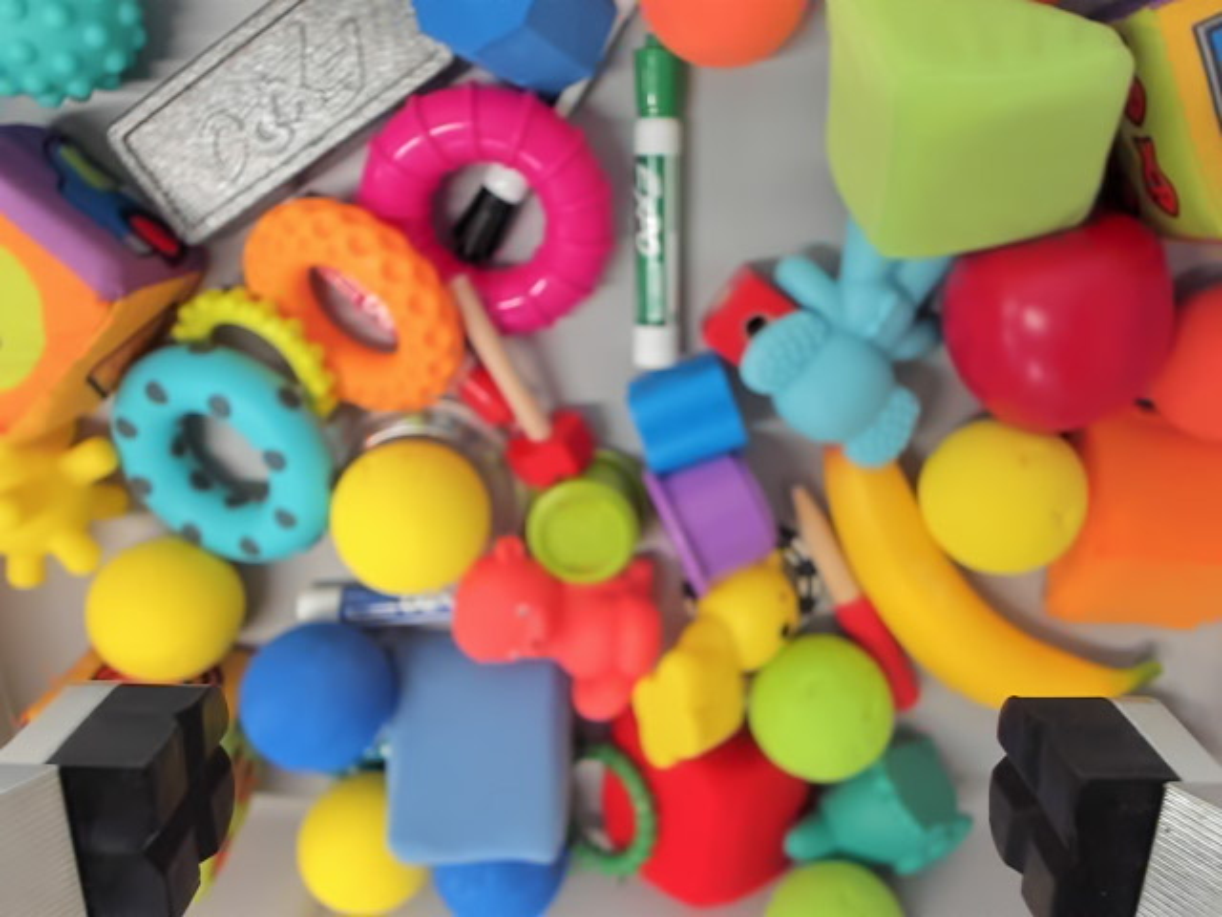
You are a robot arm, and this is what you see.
The green marker at (657,201): how wide in millimetres? No need to be exact. Leave out the unit. 18
distance camera the green cube at (974,115)
(Unit: millimetres) No need to be exact. Leave out the unit. 289
What distance is the yellow duck at (711,660) from the camera at in millimetres? No need to be exact. Leave out the unit. 386
Compare the depth of the blue foam block at (478,757) and the red apple at (1062,323); which is closer to the camera? red apple
How far should the jaws open to grab the yellow ball at (411,516) in millimetres? No need to be exact. Leave out the unit. 61
The blue foam block at (478,757) is how far from the red block at (722,826) in millimetres? No need to be exact. Leave out the unit. 109
